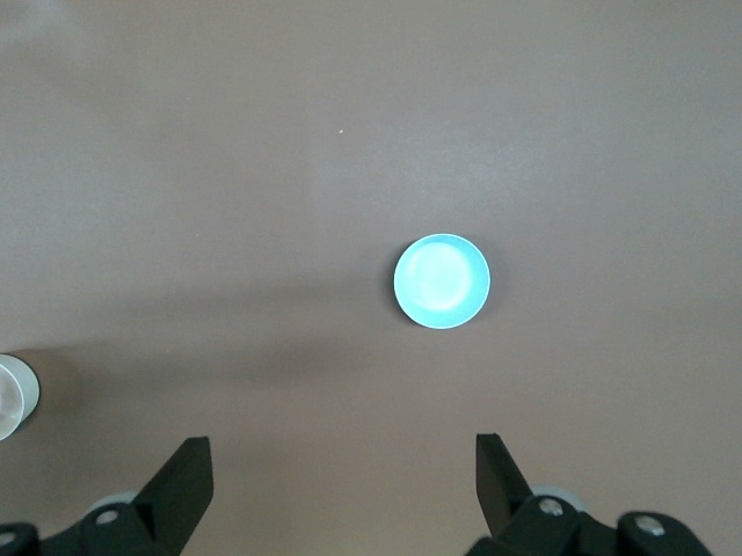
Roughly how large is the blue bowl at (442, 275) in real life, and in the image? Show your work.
Real size ≈ 12.2 cm
Edges: (394, 281), (489, 281)
Size in pixels = 489 - 394 = 95 px
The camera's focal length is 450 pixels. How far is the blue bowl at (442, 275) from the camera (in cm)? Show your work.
Depth = focal length * real size / size in pixels = 450 * 12.2 / 95 = 57.8 cm
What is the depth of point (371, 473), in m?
0.64
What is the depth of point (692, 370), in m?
0.62
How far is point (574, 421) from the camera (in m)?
0.63
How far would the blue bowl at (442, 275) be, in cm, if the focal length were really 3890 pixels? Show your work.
Depth = focal length * real size / size in pixels = 3890 * 12.2 / 95 = 499.6 cm
